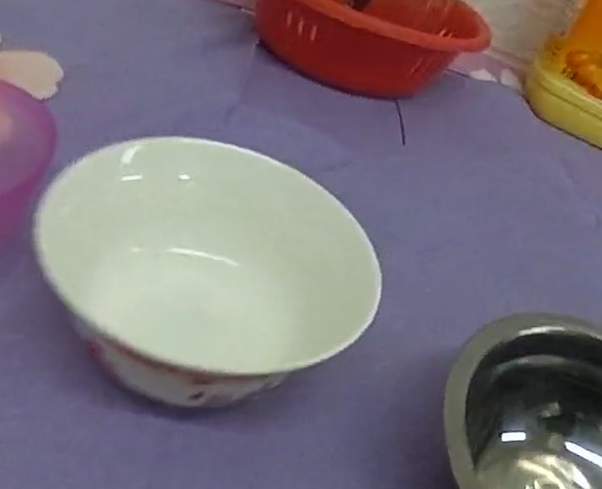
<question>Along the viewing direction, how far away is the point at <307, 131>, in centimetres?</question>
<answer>40.1 cm</answer>
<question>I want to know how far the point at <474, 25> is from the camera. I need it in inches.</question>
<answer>19.2 in</answer>
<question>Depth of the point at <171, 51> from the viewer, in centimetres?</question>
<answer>43.7 cm</answer>
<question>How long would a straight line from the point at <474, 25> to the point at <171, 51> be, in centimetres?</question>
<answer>21.6 cm</answer>
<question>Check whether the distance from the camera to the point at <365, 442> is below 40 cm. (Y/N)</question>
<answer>Y</answer>
